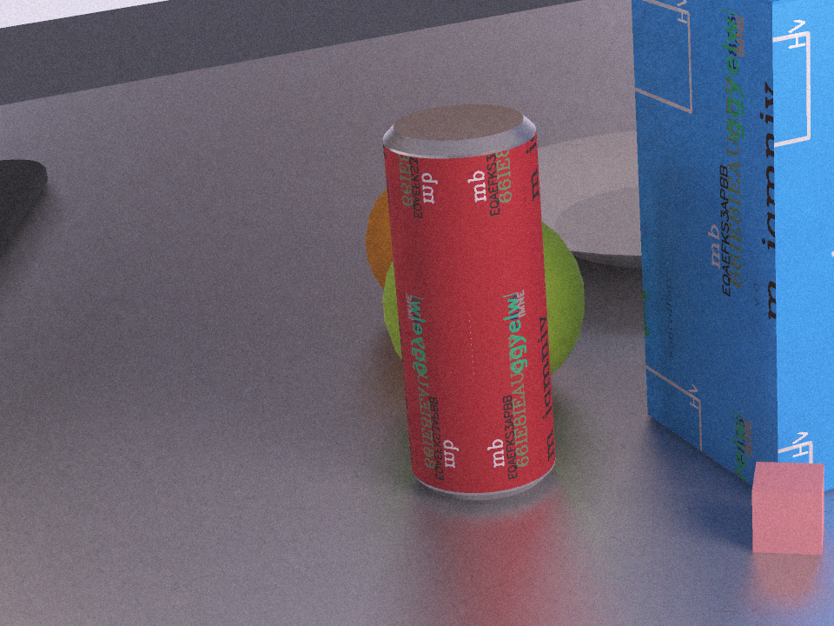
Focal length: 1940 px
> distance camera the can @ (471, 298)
Roughly 26.1 inches
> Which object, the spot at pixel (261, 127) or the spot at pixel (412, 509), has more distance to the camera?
The spot at pixel (261, 127)
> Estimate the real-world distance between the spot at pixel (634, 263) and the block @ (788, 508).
Roughly 10.8 inches
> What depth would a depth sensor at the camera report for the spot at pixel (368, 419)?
Roughly 30.3 inches
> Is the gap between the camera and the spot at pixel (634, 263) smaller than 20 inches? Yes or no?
No
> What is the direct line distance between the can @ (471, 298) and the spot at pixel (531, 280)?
Roughly 0.9 inches
